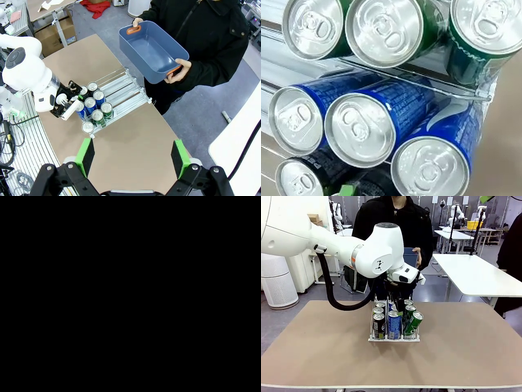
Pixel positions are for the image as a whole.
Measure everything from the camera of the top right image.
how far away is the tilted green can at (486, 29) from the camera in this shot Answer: 164 mm.
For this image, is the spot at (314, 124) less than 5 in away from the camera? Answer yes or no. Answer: No.
